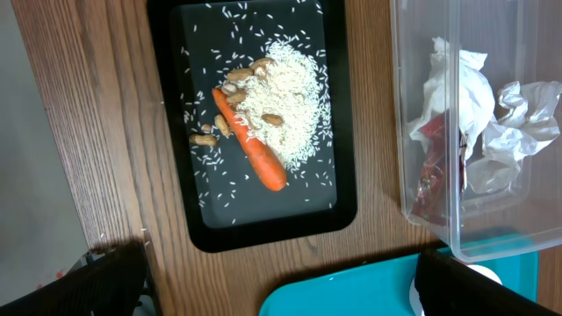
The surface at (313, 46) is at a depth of 317 mm.
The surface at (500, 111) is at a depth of 342 mm.
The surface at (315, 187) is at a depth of 349 mm.
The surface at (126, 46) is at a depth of 285 mm.
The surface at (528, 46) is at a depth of 360 mm.
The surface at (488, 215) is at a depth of 390 mm.
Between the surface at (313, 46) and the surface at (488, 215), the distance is 331 mm.
